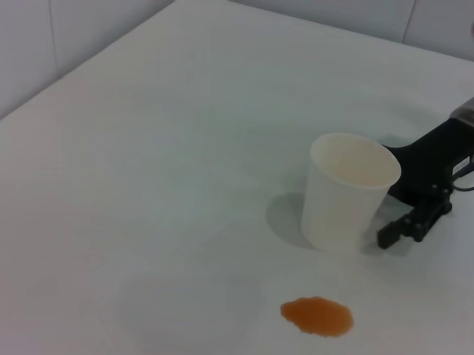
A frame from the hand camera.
Which should you avoid if you want the smaller object, the stain at (317, 316) or the white cup at (354, 170)?
=> the white cup
When resizing the outline of the stain at (317, 316) to match the white cup at (354, 170), would a scale factor above 1 be an error?
=> no
